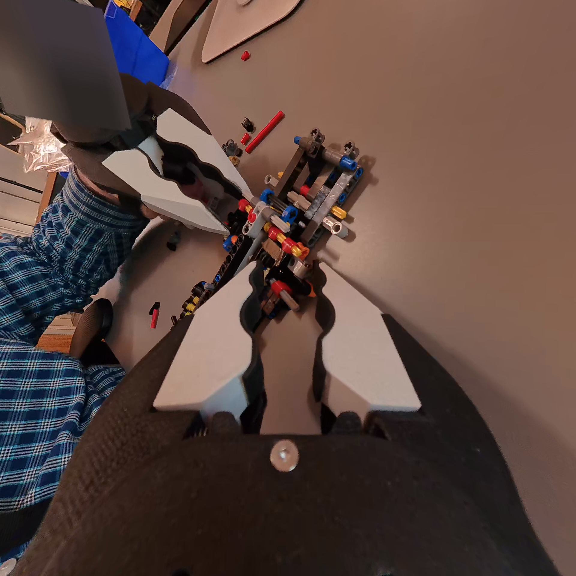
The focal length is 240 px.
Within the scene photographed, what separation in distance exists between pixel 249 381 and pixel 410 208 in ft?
0.373

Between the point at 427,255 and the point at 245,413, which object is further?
the point at 245,413

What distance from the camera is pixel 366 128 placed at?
0.149m

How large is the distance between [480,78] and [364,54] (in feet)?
0.276

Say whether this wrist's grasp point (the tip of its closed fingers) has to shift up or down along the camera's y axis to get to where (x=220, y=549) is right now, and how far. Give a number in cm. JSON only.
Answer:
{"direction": "down", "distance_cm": 5.6}

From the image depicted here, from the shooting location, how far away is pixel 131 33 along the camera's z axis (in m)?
0.426

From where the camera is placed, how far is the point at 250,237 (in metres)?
0.162

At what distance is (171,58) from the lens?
18.78 inches

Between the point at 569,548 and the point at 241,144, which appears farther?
the point at 241,144

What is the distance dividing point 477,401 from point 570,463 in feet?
0.086

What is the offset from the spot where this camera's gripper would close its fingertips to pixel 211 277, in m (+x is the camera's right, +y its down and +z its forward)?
(-0.075, 0.005, 0.086)

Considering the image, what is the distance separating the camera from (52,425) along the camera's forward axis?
247 mm

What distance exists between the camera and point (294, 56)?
8.31 inches

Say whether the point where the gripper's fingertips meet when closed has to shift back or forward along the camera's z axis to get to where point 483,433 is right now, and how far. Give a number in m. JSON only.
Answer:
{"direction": "back", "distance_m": 0.095}

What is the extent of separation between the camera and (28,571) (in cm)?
3.9

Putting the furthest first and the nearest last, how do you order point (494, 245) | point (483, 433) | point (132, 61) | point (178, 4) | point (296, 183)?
point (178, 4) → point (132, 61) → point (296, 183) → point (494, 245) → point (483, 433)

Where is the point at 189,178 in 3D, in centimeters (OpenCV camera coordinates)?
(-8.7, -9.7, 21.4)

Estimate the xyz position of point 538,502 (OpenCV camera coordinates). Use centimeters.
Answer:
(8.2, 7.0, 7.9)

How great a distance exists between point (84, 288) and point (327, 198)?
0.415m

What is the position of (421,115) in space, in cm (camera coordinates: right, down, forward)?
(7.1, -9.2, 12.8)

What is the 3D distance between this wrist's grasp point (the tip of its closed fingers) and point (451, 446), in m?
0.116

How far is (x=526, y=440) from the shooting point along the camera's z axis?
84 mm

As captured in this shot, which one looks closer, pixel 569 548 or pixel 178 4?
pixel 569 548

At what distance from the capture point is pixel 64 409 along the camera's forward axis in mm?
261

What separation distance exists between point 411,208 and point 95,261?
40.3 centimetres

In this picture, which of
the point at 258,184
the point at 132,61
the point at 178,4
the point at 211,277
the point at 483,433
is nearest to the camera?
the point at 483,433

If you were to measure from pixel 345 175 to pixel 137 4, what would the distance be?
2.788m
